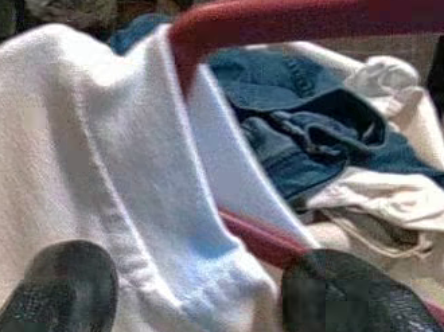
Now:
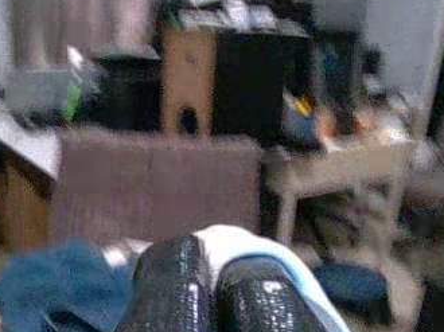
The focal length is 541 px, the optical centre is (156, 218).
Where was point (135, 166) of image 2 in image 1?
out of view
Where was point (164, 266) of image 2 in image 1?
on the gripper
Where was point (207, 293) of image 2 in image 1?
on the gripper
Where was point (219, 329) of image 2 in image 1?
on the gripper
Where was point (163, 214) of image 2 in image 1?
hidden
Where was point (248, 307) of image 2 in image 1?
on the gripper
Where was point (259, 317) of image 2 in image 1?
on the gripper
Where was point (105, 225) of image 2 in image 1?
hidden
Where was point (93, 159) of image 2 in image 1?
out of view
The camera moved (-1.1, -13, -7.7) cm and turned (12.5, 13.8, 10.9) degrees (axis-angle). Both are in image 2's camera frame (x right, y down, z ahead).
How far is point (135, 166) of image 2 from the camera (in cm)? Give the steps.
In image 1: out of view, so can't triangulate
Estimated depth ≈ 96.2 cm
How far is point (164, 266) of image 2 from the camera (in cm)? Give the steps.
In image 1: it moves with the camera, so can't triangulate
Estimated depth ≈ 8.2 cm
